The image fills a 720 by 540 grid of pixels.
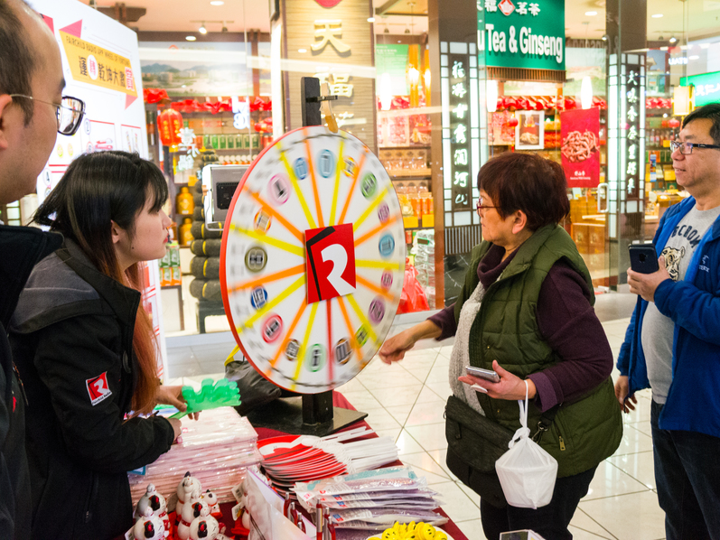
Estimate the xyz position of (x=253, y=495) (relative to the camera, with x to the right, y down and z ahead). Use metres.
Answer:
(-0.19, 0.40, 1.07)

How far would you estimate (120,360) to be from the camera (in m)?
1.18

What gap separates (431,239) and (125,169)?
5341 mm

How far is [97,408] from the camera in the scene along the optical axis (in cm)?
110

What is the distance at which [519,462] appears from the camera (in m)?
1.38

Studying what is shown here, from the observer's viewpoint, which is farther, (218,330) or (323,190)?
(218,330)

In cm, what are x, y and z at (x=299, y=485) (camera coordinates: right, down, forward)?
(-13, 45, 126)

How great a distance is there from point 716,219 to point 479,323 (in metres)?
0.82

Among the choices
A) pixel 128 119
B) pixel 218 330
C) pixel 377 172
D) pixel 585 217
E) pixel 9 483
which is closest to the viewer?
pixel 9 483

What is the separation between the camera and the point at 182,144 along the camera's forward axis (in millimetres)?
6417

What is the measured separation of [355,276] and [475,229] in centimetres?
523

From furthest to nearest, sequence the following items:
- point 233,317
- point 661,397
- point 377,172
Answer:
point 661,397
point 377,172
point 233,317

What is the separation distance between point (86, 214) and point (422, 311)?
17.4 feet

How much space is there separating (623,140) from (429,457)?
18.6ft

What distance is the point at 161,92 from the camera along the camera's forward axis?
6.37 meters

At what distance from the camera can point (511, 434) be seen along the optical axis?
1556 mm

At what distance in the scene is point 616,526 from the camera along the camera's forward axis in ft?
8.31

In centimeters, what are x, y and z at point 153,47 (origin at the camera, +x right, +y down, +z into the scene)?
(-230, -248, 672)

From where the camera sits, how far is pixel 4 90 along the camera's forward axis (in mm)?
653

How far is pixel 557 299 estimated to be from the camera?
150cm

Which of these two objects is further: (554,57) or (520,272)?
(554,57)

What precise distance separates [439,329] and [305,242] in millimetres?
812

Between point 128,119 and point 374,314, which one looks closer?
point 374,314
